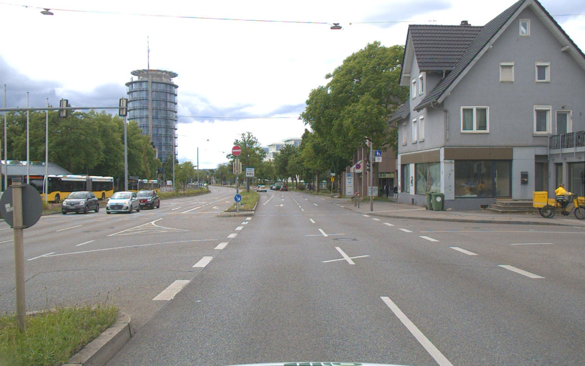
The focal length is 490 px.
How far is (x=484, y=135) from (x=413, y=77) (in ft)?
27.6

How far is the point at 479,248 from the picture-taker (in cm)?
1278

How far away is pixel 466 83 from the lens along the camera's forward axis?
2891cm

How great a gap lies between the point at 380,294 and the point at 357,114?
3695cm

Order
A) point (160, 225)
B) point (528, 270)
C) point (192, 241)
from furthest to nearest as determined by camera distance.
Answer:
1. point (160, 225)
2. point (192, 241)
3. point (528, 270)

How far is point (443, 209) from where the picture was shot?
28894 millimetres

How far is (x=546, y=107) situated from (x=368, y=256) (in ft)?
75.2

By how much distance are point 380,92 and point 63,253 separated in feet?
118

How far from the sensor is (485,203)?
28417 mm

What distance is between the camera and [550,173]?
29270 mm

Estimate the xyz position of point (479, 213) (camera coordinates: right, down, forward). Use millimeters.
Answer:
(9731, 1704, 26333)

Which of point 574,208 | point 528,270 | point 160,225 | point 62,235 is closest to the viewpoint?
point 528,270

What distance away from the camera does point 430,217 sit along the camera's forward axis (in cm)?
2352

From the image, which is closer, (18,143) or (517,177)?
(517,177)

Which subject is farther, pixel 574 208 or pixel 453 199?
pixel 453 199

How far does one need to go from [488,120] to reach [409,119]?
27.1 ft

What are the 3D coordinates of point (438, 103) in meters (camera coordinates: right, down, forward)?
(8.63, -4.42, 29.99)

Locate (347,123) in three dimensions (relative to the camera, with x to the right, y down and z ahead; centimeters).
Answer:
(448, -472, 4355)

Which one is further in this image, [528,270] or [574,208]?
[574,208]

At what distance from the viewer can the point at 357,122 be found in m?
43.8

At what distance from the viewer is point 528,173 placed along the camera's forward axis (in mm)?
28900

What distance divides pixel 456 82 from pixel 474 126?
8.93 feet

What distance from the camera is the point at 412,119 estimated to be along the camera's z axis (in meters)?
35.7
